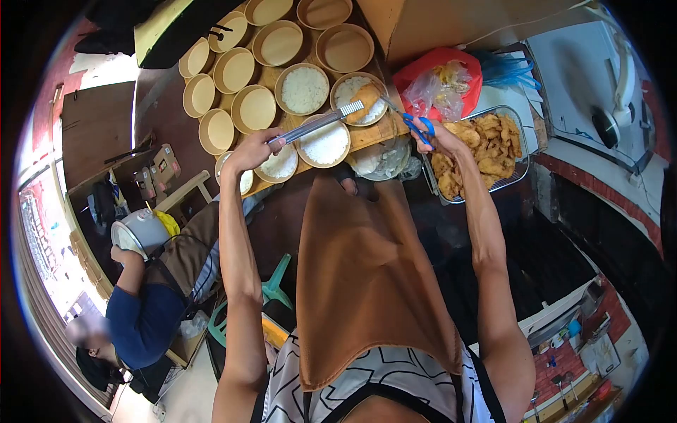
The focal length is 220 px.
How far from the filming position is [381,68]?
1.524 ft

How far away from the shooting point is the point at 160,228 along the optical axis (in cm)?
88.1

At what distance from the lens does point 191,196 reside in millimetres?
1512

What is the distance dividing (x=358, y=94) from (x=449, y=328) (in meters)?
0.503

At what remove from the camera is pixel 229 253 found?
1.129 ft

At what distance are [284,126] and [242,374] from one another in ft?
1.943

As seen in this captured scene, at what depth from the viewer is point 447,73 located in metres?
0.473

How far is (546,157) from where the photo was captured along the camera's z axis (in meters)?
1.008

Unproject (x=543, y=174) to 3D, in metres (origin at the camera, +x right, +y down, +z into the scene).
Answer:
(1.437, -0.308, 1.080)

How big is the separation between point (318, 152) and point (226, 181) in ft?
0.977

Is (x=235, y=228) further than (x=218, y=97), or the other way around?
(x=218, y=97)

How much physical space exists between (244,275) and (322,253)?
172 millimetres

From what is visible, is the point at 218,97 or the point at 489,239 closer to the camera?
the point at 489,239

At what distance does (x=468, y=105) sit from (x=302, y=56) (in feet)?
1.732

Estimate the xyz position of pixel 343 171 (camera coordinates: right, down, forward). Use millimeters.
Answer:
(-28, -269, 1270)

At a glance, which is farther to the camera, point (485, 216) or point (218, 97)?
point (218, 97)

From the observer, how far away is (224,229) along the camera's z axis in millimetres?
345

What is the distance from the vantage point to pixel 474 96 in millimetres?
523

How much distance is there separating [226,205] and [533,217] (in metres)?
1.985

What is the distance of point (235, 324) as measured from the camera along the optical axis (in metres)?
0.271

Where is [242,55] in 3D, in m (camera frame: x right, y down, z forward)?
(-0.300, -0.455, 0.429)
